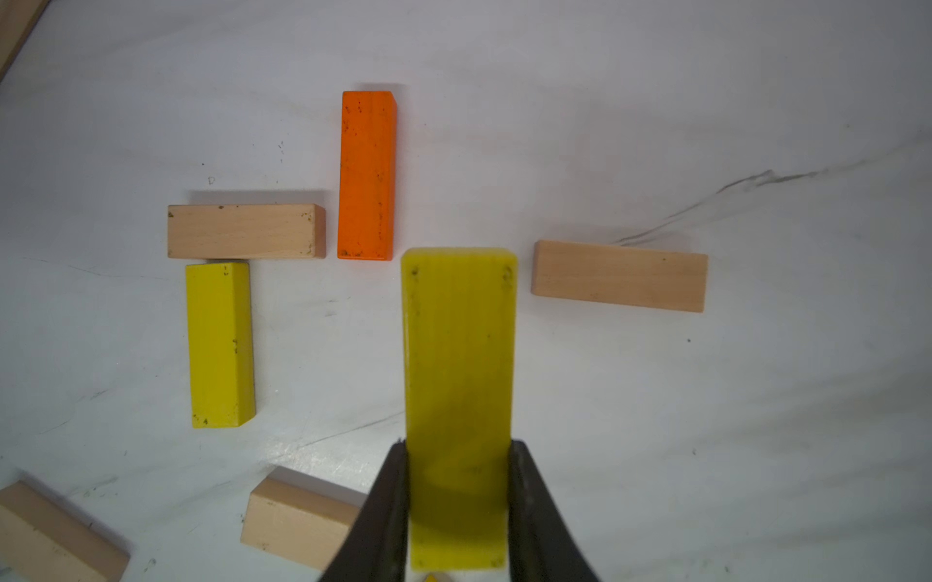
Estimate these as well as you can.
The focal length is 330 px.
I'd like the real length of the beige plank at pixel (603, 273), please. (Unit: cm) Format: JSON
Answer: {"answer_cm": 9.1}
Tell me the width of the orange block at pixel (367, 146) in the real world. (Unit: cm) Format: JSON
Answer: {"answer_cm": 3.0}
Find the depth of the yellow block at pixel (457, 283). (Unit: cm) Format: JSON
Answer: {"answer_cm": 7.9}
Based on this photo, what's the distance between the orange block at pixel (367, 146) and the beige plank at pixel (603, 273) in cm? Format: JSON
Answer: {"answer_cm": 14.5}
